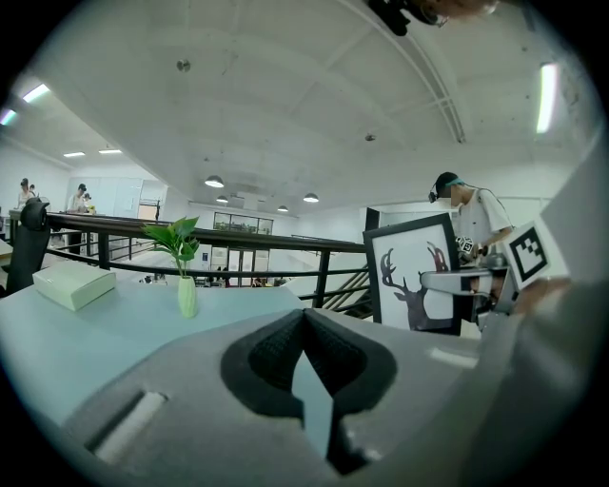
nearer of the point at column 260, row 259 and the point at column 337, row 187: The point at column 337, row 187.
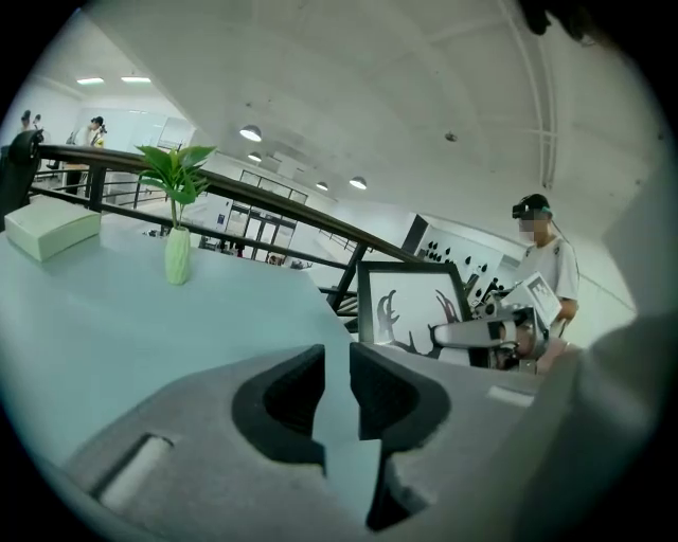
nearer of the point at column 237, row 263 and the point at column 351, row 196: The point at column 237, row 263.
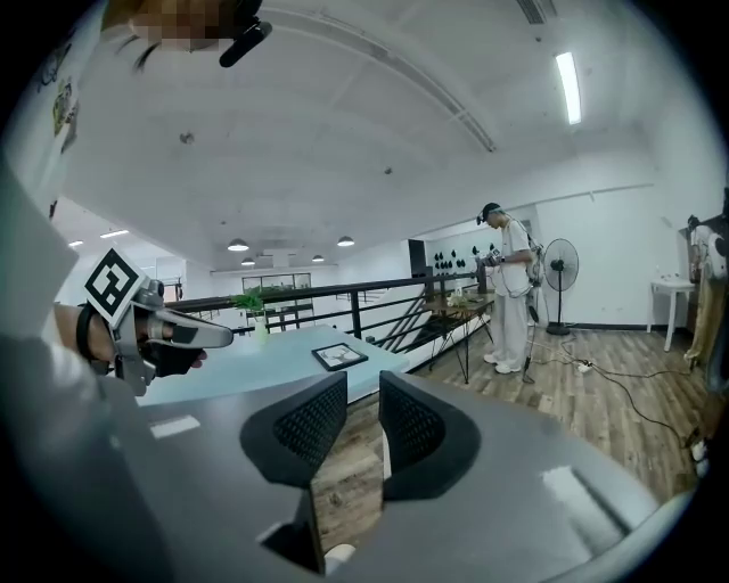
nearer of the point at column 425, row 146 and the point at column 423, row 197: The point at column 425, row 146.
